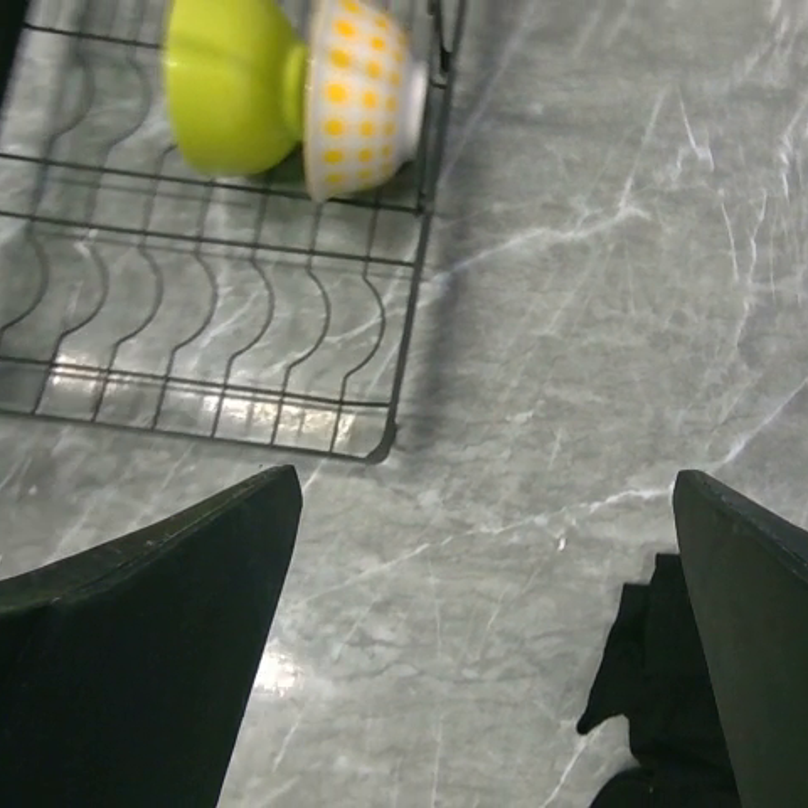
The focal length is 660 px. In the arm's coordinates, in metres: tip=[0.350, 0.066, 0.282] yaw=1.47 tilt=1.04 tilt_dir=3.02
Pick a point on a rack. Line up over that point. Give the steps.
Rack: at (147, 295)
Spot straight below the gripper: (487, 500)
Error right in the image ≈ -0.222 m
Error up in the image ≈ 0.130 m
Image right, in the arm's axes = (cos(yaw), sin(yaw)) = (cos(1.47), sin(1.47)) = (0.101, 0.995)
Image up, in the arm's axes = (-sin(yaw), cos(yaw)) = (-0.995, 0.101)
Move = error right × image right + error up × image up = -0.222 × (0.101, 0.995) + 0.130 × (-0.995, 0.101) = (-0.152, -0.208) m
Goal = tip + move = (0.350, 0.066) + (-0.152, -0.208) = (0.198, -0.142) m
Length of the move = √((-0.152)² + (-0.208)²) = 0.258 m
Lined up to begin with (within 0.02 m)? 0.258 ≥ 0.02, so no
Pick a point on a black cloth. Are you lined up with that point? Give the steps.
Black cloth: at (652, 680)
Spot straight below the gripper: (487, 500)
Error right in the image ≈ 0.096 m
Error up in the image ≈ -0.103 m
Image right, in the arm's axes = (cos(yaw), sin(yaw)) = (cos(1.47), sin(1.47)) = (0.101, 0.995)
Image up, in the arm's axes = (-sin(yaw), cos(yaw)) = (-0.995, 0.101)
Move = error right × image right + error up × image up = 0.096 × (0.101, 0.995) + (-0.103) × (-0.995, 0.101) = (0.112, 0.085) m
Goal = tip + move = (0.350, 0.066) + (0.112, 0.085) = (0.462, 0.151) m
Length of the move = √(0.112² + 0.085²) = 0.141 m
Lined up (within 0.02 m)? 0.141 ≥ 0.02, so no
